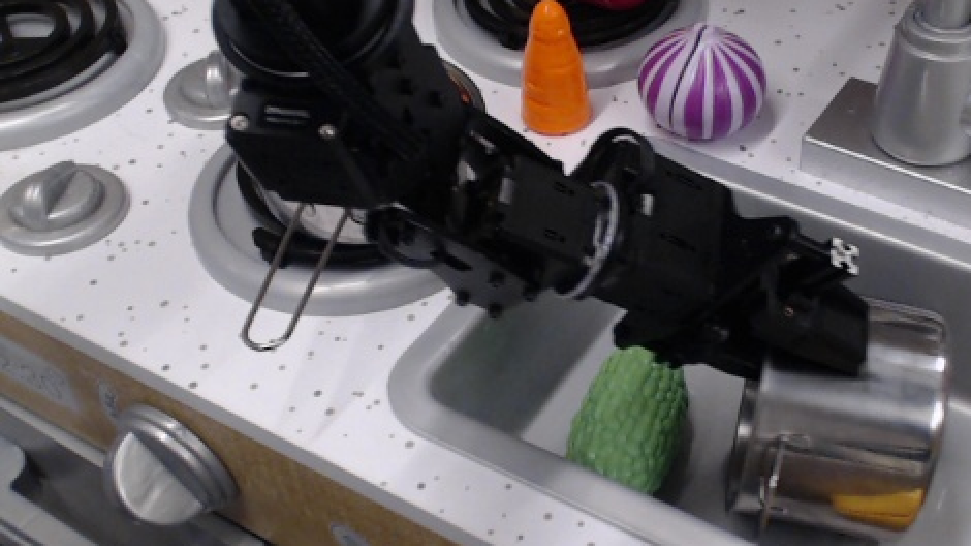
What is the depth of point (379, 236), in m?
0.375
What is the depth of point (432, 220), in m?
0.366
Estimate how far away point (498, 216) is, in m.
0.379
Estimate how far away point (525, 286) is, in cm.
39.4
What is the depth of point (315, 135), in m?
0.299
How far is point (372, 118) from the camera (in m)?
0.306
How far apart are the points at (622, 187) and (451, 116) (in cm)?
6.5
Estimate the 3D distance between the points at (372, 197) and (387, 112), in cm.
2.2
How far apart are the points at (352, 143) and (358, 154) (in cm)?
0.3
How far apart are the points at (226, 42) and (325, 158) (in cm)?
3.8
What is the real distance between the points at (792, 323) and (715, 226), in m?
0.042
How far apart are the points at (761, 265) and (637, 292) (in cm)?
4.3
